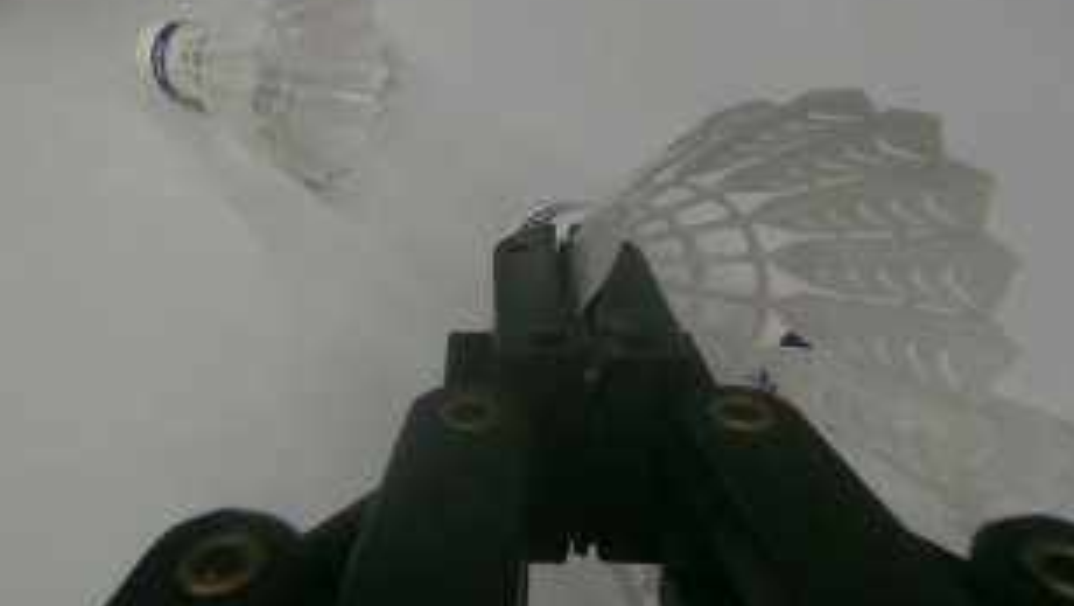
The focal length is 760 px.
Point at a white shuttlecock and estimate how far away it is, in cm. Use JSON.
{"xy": [299, 85], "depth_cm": 26.1}
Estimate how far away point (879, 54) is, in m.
0.272
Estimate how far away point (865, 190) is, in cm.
12.3
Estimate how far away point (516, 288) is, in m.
0.094
